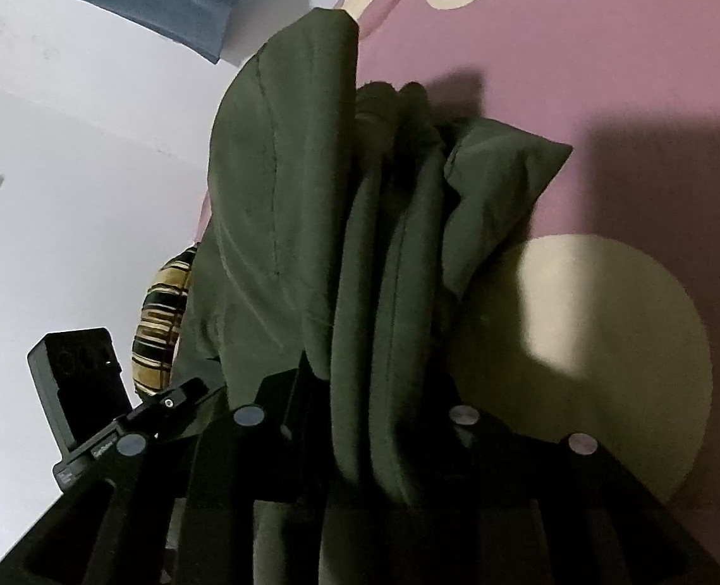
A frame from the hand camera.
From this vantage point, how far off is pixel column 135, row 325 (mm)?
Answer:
around 1082 millimetres
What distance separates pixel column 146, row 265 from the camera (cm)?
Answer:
around 112.4 centimetres
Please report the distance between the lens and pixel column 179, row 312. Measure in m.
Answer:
around 0.791 metres
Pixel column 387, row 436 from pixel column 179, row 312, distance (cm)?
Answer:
around 81.1 centimetres
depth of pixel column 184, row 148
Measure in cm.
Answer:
around 114.0 centimetres
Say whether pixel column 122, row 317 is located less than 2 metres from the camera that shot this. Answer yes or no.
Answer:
yes
